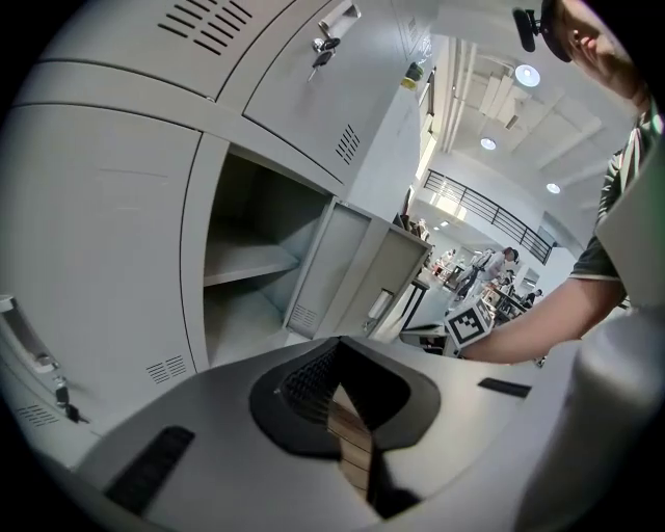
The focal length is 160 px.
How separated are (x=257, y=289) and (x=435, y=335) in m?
0.600

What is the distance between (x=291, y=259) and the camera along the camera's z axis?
459mm

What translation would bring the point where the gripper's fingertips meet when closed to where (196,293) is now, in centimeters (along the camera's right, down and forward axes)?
(-20.0, -1.2, 6.5)

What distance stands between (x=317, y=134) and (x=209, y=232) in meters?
0.388

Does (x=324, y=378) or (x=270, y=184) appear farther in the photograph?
(x=270, y=184)

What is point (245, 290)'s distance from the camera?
1.791ft

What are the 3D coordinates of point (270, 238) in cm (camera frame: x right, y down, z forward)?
(-22.0, -8.7, 51.5)

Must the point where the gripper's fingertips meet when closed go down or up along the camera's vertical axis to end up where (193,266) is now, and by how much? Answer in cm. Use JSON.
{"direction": "up", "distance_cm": 5.0}

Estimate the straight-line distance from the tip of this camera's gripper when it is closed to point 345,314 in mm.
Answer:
334

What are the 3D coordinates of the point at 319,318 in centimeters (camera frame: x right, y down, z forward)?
(-4.5, 16.4, 45.1)

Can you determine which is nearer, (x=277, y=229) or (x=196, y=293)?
(x=196, y=293)

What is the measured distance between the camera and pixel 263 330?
0.434m

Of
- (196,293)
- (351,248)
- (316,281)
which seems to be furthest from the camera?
(316,281)

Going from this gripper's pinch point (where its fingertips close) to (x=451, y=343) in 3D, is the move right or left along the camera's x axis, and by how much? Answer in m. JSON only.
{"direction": "right", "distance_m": 0.216}

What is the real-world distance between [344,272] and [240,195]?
0.502 metres

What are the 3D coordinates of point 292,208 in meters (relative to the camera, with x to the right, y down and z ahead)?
(-0.128, -0.169, 0.456)

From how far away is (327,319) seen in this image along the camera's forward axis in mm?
436

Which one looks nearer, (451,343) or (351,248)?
(451,343)

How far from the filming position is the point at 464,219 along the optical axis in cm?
474.0

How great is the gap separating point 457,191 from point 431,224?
1655 millimetres

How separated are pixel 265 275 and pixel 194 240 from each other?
417 mm

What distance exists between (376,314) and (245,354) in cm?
37.6

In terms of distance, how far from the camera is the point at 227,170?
17.07 inches

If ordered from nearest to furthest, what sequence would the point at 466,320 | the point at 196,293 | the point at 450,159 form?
1. the point at 196,293
2. the point at 466,320
3. the point at 450,159

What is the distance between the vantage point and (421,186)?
542.0 cm

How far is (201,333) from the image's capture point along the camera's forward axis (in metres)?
0.205

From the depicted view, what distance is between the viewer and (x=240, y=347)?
350 mm
